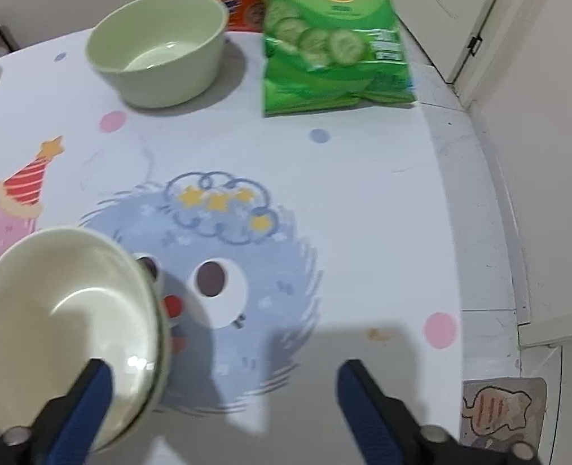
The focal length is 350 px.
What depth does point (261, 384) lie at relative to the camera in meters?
0.193

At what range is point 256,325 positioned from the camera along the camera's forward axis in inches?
8.12

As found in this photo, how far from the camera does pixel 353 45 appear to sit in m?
0.225

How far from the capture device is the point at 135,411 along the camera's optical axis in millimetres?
126

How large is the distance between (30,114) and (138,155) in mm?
153

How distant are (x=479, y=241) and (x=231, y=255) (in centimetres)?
105.8

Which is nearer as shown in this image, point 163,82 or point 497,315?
point 163,82

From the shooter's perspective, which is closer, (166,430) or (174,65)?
(166,430)

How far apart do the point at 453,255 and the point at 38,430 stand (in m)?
0.254

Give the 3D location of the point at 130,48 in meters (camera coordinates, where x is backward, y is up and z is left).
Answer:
(-0.268, 0.177, 0.135)

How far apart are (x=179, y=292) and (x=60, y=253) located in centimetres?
8.1

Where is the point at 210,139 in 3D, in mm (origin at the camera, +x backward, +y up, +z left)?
(-255, 72, 56)

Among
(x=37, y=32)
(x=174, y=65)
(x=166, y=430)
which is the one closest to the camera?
(x=166, y=430)

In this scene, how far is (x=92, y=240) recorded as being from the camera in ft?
0.496

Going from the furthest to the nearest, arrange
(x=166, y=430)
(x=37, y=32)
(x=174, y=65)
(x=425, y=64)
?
(x=425, y=64) → (x=37, y=32) → (x=174, y=65) → (x=166, y=430)

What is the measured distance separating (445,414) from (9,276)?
0.924ft

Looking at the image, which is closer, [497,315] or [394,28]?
[394,28]

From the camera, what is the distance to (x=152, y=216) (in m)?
0.229

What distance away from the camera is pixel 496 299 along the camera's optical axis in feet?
3.155

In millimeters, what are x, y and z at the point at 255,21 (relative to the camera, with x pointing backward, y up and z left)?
(-296, 208, 20)

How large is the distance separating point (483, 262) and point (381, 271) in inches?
38.58

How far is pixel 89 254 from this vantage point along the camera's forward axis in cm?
16.0

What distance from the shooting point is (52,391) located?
0.147 meters
